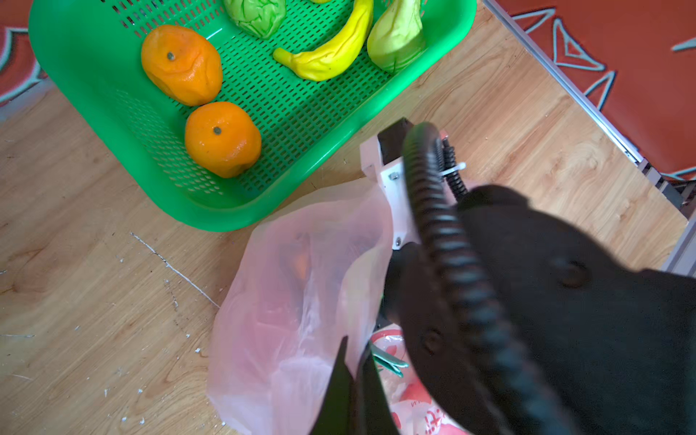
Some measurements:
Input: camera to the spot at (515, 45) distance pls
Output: Its depth is about 14.8 in.
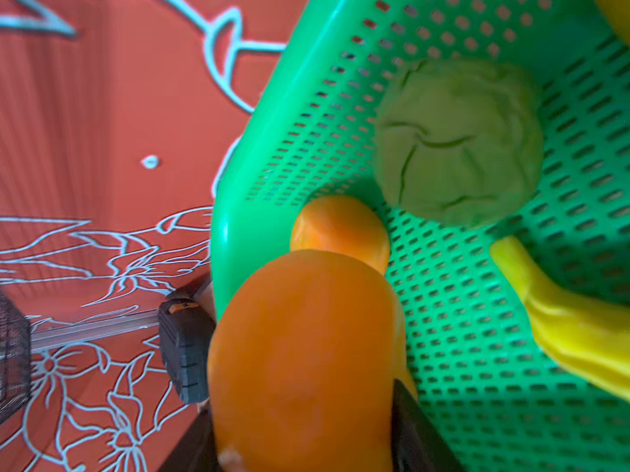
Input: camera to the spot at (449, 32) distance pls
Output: Its depth is about 4.9 in.
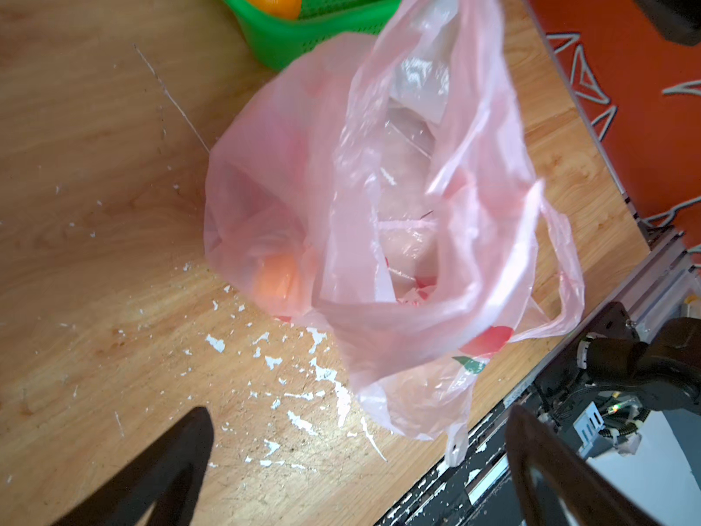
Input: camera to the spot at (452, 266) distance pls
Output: Its depth is about 3.2 in.
